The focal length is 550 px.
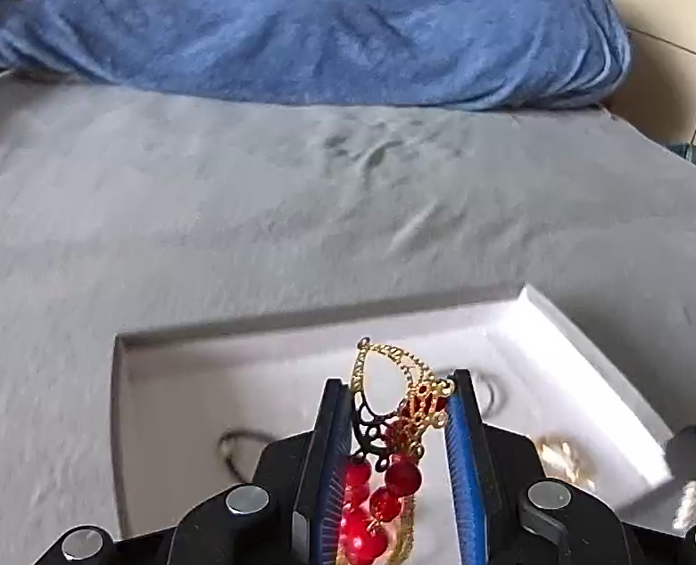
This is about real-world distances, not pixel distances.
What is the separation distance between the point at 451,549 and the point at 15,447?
0.805 feet

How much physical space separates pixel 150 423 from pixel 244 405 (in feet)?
0.190

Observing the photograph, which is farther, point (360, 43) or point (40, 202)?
point (360, 43)

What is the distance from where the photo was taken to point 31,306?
14.29 inches

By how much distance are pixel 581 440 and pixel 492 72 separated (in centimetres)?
79.6

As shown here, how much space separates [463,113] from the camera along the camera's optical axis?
36.75 inches

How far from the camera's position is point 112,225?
1.541 feet

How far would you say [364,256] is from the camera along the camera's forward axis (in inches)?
19.18

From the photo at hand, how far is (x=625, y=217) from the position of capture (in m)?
0.634

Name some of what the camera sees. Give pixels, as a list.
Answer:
- red-bead earring (379, 487)

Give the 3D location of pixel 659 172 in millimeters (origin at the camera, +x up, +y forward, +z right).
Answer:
(183, 804, 521)

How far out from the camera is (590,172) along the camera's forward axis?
0.753 meters

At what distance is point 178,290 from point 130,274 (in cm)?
4.5

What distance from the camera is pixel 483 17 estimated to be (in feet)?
3.080

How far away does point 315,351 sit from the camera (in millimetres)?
358

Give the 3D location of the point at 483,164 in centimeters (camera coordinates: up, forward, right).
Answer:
(15.9, 71.2, 18.1)

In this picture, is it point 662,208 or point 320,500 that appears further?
point 662,208

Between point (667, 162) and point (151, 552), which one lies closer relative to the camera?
point (151, 552)
